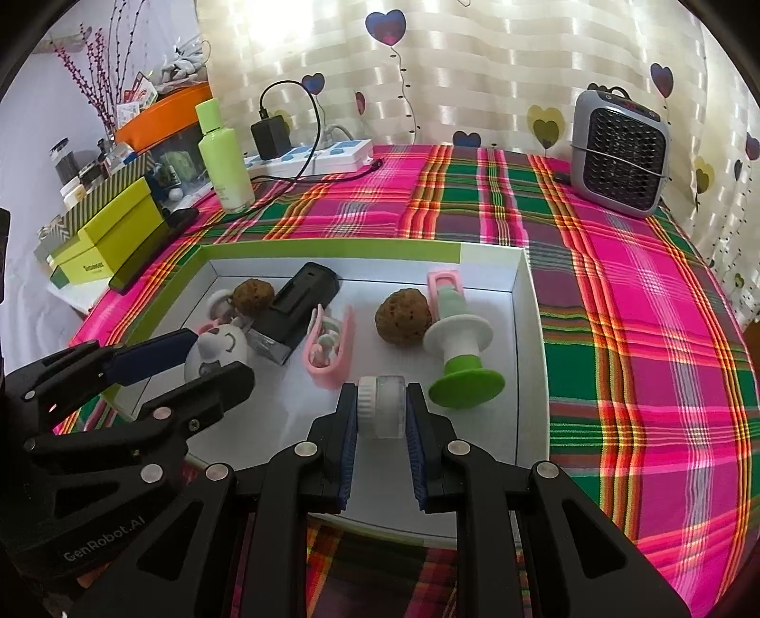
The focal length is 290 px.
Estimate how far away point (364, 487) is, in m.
0.114
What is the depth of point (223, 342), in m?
0.126
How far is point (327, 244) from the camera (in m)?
0.179
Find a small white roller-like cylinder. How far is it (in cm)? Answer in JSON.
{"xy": [383, 407], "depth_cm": 11.0}
